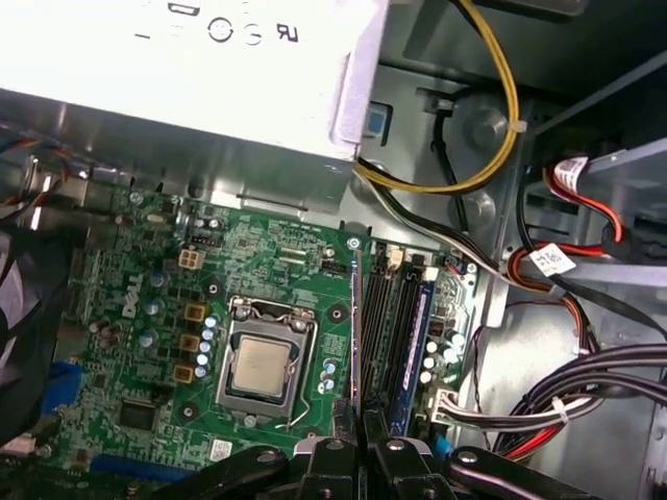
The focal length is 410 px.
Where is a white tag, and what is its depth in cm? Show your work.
Pixel: (549, 259)
Opposite edges: (539, 249), (563, 272)
Size in the image = √((563 - 539)² + (272 - 249)²) = 33 px
Actual size ≈ 1.4 cm
Depth = focal length · actual size / size in the image = 410 · 1.4 / 33 = 17.4 cm
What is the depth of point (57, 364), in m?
0.24
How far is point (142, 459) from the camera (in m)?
0.25
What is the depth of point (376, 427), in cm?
12.1
